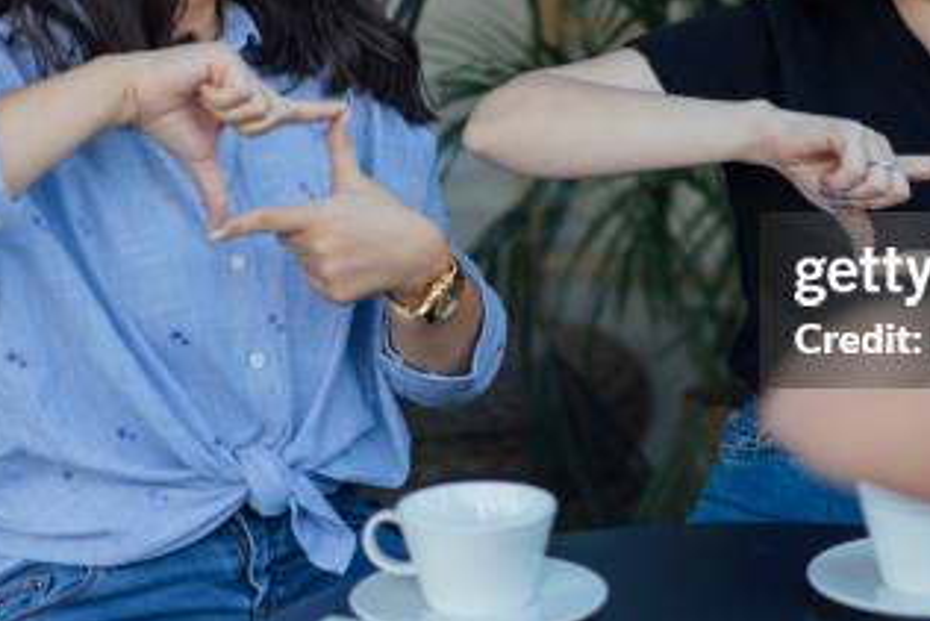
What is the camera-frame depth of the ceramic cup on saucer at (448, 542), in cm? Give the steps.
Edges: (362, 547), (547, 547)
True size across the line of sight ≈ 11.6 cm
Apparent size = 547 - 362 = 185 px
Focal length ≈ 2370 px
Distance from the camera = focal length * true size / apparent size = 2370 * 11.6 / 185 = 148.6 cm
